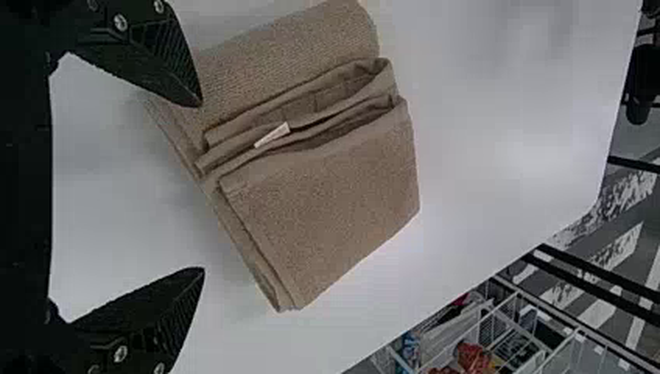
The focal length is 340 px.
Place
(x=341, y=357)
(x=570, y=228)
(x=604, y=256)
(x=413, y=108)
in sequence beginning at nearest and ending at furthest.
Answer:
(x=413, y=108), (x=341, y=357), (x=570, y=228), (x=604, y=256)

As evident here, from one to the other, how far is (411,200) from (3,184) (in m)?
0.30

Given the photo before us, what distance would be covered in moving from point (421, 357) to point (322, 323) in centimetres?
149.2

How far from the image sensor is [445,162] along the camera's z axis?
1.320 ft

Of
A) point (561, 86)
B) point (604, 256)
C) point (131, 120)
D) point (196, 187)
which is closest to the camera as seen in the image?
point (131, 120)

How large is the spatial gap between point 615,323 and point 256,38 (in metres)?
5.62

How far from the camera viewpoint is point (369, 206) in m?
0.30

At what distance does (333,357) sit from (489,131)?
13.35 inches

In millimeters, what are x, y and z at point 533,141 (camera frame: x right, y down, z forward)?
(286, -64, 485)

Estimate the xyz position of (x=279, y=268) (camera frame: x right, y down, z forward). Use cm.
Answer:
(-4.4, 6.5, 26.6)

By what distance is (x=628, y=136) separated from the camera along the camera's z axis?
259.5cm

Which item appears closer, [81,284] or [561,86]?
[81,284]

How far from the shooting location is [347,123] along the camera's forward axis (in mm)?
262

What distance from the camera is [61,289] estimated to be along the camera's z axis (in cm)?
23.3

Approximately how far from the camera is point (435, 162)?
393mm

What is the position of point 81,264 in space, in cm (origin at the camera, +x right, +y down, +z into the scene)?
(-17.8, 5.5, 23.5)

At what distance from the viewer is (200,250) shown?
0.28 m

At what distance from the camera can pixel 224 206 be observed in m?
0.24

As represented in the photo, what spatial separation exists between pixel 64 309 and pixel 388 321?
34.0 centimetres

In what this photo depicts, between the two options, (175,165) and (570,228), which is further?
(570,228)

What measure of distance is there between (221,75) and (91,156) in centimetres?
10.0

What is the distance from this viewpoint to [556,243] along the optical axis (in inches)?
99.23

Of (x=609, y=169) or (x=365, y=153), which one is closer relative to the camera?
(x=365, y=153)
